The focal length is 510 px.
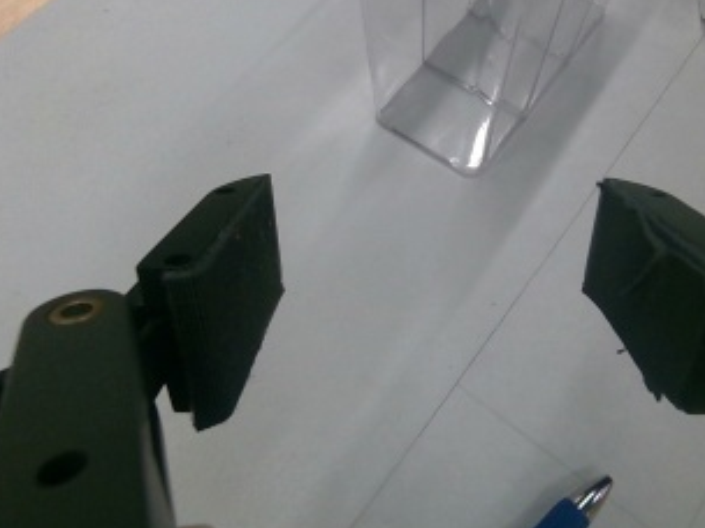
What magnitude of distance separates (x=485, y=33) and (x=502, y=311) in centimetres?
14.4

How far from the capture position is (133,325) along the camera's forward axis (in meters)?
0.078

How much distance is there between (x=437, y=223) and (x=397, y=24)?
0.086 m

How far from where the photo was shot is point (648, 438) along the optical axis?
17.3cm

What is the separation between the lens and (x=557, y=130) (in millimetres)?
224

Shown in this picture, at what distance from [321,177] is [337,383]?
0.303 feet

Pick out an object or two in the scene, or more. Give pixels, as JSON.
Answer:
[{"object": "clear box", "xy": [483, 79]}]

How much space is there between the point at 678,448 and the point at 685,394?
118 millimetres

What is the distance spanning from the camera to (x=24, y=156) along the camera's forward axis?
0.834 ft

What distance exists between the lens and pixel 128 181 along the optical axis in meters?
0.242

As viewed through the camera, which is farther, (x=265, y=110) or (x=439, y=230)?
(x=265, y=110)

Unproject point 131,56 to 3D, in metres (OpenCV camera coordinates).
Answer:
(-0.114, -0.108, 0.271)

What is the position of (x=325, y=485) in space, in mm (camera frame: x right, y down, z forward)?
(-9, 79, 182)

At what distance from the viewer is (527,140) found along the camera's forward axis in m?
0.224

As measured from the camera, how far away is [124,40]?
10.83 inches

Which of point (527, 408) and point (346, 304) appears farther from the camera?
point (346, 304)

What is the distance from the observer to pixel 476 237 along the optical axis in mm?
210

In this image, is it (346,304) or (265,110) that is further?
(265,110)
